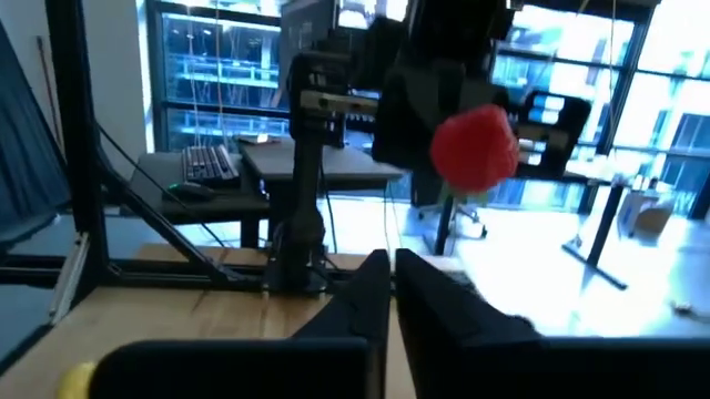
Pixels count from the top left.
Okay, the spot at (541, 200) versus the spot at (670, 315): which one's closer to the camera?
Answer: Comparing the spot at (541, 200) with the spot at (670, 315), the nearer to the camera is the spot at (670, 315).
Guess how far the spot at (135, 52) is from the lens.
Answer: Judging by eye, the spot at (135, 52) is 2.90 meters from the camera.
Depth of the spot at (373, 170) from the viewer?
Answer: The camera sees the spot at (373, 170) at a depth of 1.15 meters.
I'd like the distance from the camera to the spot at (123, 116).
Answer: In camera coordinates, the spot at (123, 116) has a depth of 3.04 meters.
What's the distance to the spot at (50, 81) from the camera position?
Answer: Seen from the camera, the spot at (50, 81) lies at a depth of 2.86 meters.
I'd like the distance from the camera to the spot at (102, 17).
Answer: The spot at (102, 17) has a depth from the camera of 2.78 meters.
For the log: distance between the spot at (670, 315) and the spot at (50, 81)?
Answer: The Euclidean distance from the spot at (670, 315) to the spot at (50, 81) measures 5.03 meters.
